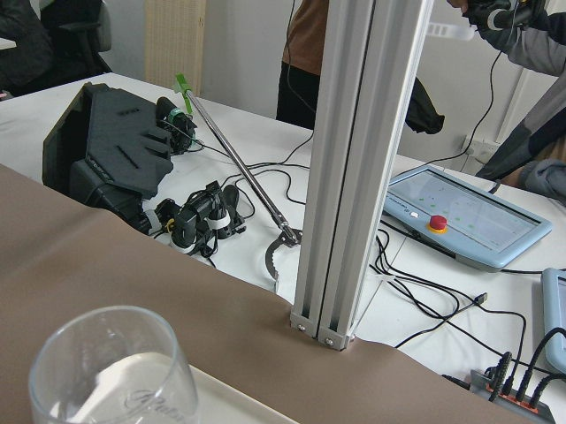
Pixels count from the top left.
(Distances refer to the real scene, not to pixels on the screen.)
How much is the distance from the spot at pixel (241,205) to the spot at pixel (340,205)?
That's roughly 500 millimeters.
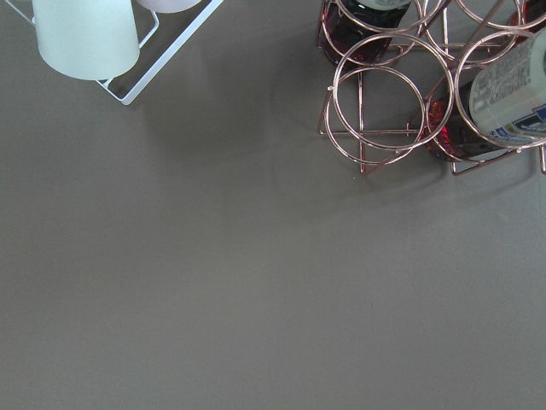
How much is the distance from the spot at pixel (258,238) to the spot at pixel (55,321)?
That's roughly 215 millimeters.
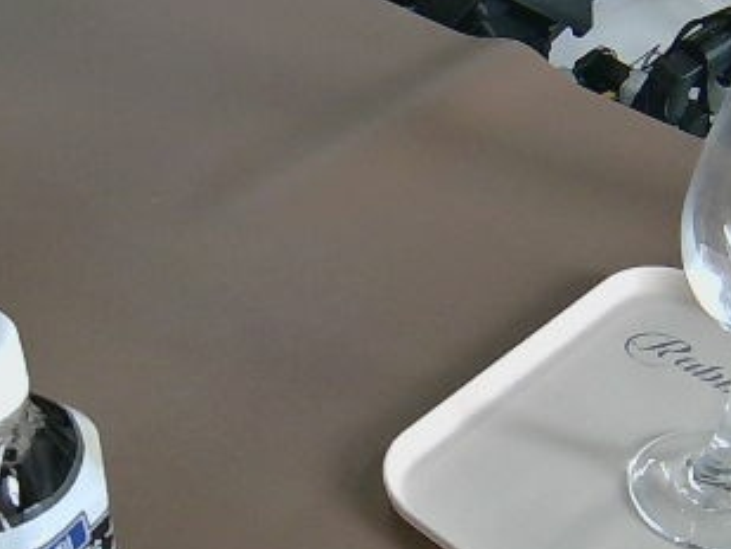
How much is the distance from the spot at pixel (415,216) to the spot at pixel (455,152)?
That's roughly 72 millimeters.
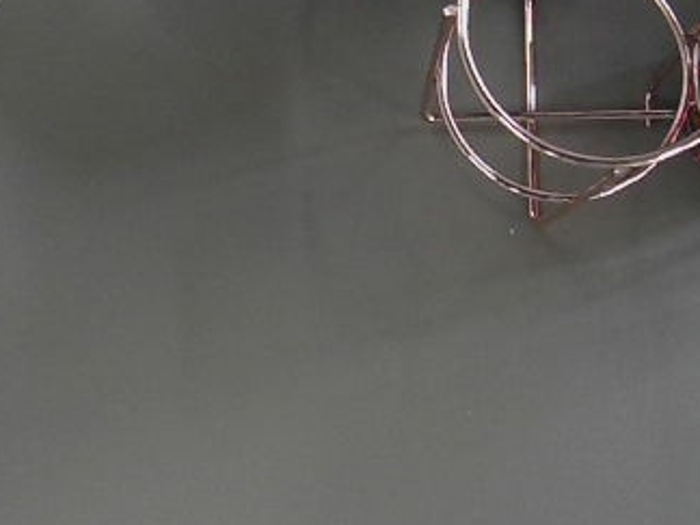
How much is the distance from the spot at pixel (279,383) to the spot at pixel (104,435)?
That's roughly 72 millimeters.
